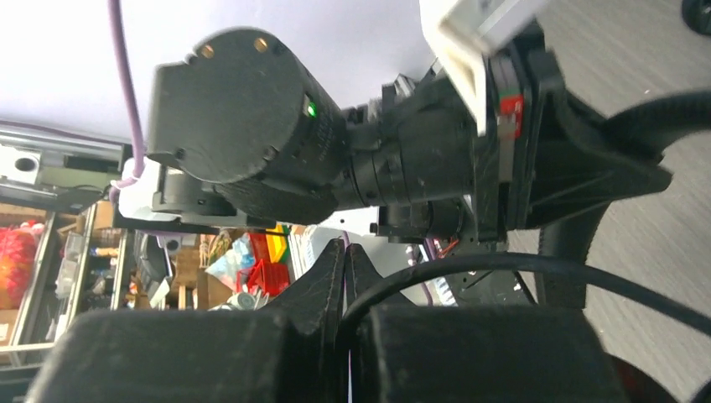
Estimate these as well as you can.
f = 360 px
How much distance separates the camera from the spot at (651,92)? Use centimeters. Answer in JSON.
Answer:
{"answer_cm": 34.7}
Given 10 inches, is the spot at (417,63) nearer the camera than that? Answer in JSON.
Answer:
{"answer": false}
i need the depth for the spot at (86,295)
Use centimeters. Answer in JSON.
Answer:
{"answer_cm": 323.0}
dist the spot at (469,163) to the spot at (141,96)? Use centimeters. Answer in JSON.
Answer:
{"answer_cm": 61.1}
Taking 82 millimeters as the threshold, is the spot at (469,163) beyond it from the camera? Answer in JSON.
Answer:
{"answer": true}
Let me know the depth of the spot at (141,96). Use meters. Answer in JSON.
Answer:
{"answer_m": 0.599}
